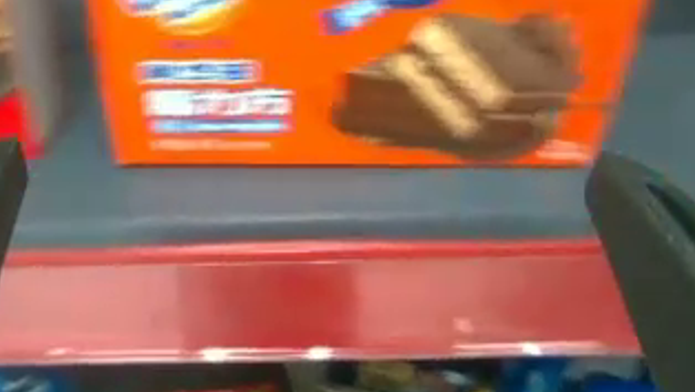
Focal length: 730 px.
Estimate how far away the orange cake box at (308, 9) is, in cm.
23.4
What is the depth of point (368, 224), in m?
0.249
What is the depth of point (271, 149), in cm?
27.0
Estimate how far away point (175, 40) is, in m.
0.247
